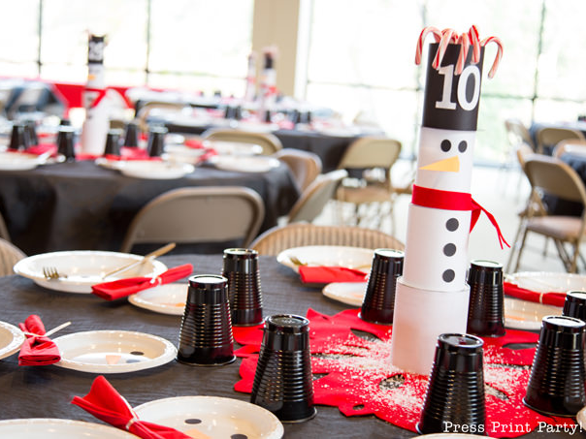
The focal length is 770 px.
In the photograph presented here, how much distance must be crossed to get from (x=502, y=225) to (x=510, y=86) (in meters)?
4.05

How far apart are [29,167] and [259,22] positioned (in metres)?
7.73

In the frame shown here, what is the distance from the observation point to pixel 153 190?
8.94 feet

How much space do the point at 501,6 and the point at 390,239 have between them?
888cm

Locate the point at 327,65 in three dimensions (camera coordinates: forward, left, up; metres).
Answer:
(10.72, -0.48, 2.16)

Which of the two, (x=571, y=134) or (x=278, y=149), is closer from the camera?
(x=278, y=149)

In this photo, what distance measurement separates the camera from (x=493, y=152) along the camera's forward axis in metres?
10.6

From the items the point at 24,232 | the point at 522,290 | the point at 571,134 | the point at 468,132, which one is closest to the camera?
the point at 468,132

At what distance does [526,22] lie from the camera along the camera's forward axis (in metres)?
10.1

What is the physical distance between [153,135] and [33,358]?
2182 mm

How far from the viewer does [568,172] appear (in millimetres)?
4009

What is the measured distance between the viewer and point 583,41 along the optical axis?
10274mm

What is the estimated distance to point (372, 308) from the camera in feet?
4.32

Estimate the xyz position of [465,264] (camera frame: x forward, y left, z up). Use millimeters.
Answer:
(1059, -237, -62)

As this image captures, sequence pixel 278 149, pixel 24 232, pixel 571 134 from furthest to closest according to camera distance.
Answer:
pixel 571 134, pixel 278 149, pixel 24 232

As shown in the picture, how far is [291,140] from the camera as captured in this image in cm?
504

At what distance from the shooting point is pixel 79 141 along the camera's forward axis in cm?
361

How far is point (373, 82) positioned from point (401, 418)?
999cm

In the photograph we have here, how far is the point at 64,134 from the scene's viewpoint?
291 cm

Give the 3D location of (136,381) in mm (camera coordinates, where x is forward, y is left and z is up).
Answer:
(1011, 207, -215)

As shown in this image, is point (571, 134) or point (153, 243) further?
point (571, 134)

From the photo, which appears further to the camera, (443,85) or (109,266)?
(109,266)

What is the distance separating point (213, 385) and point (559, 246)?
13.8ft
